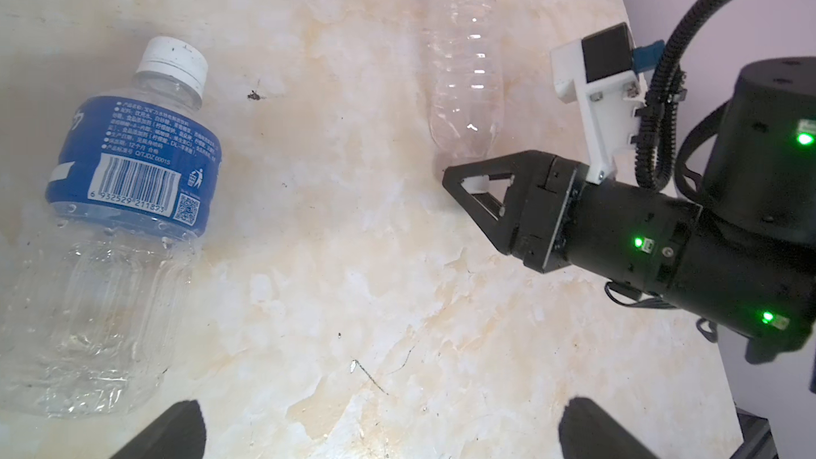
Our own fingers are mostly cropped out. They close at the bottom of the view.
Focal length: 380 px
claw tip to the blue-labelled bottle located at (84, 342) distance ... 0.17 meters.
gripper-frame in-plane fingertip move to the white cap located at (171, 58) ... 0.10 meters left, then 0.06 meters up.
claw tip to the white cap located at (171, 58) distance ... 0.18 meters.
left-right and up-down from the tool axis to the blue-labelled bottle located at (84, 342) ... 0.14 meters left, then 0.05 meters down.
